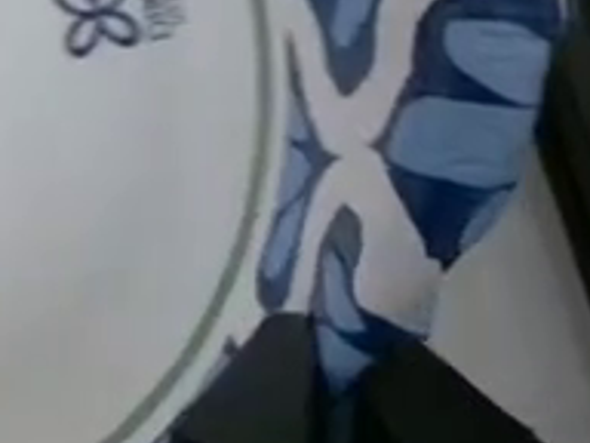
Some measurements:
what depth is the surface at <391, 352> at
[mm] From the lens, the surface at <391, 352> is about 95mm away.
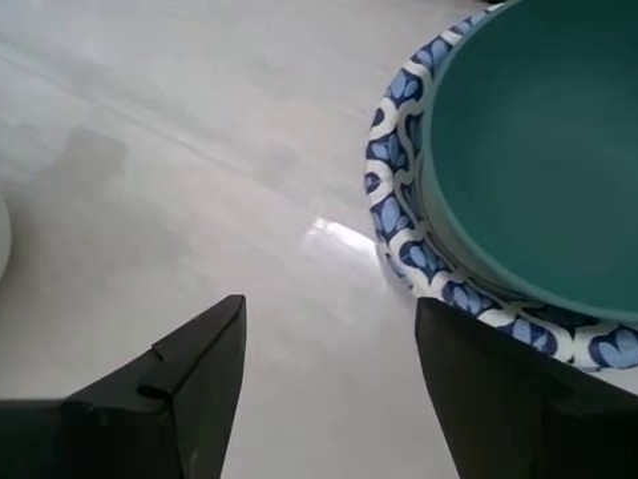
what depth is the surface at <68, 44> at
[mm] From the lens, the surface at <68, 44> is about 395mm away.
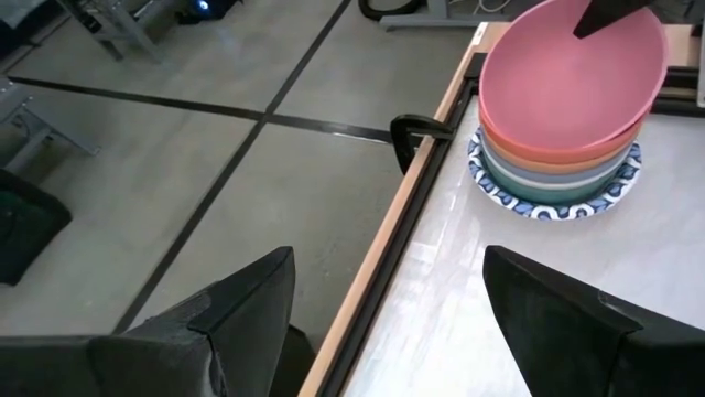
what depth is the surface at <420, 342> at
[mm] From the lens, the surface at <420, 342> is about 406mm away.
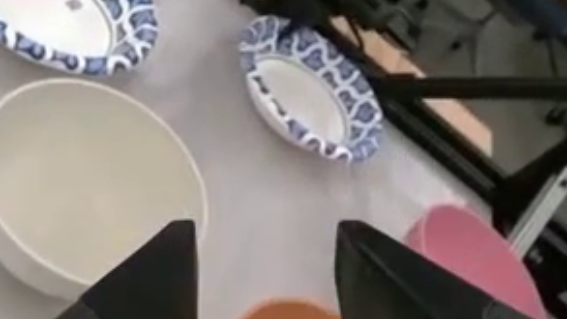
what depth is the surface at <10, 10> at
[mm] From the lens, the surface at <10, 10> is about 521mm away.
